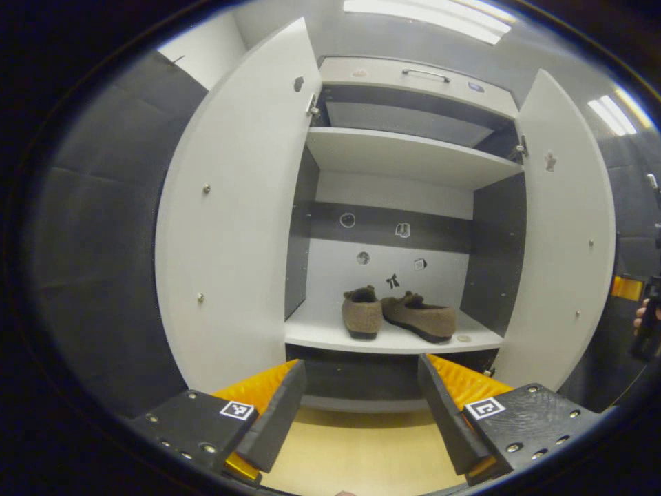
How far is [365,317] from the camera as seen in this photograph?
41.4cm

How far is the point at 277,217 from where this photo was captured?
33.7 centimetres

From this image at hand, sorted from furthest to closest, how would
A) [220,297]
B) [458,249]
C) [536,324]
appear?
[458,249] → [536,324] → [220,297]

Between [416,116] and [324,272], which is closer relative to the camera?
[416,116]

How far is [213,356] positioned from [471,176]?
0.675m

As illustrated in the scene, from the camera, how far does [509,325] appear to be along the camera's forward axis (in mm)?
345

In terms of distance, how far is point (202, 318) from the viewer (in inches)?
6.81

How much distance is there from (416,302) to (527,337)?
0.941ft

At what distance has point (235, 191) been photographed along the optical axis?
21.2 cm

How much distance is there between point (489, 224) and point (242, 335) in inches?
25.35

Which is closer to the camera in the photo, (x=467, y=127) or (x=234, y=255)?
(x=234, y=255)

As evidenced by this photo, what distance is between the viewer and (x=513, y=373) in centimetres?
26.7

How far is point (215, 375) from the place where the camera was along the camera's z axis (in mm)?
177

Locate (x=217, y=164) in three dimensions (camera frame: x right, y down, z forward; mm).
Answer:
(-106, -86, 170)

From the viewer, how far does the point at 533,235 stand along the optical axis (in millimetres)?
309

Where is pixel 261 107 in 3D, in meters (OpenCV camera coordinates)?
(-0.089, -0.190, 0.203)

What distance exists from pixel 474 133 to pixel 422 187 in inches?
10.48
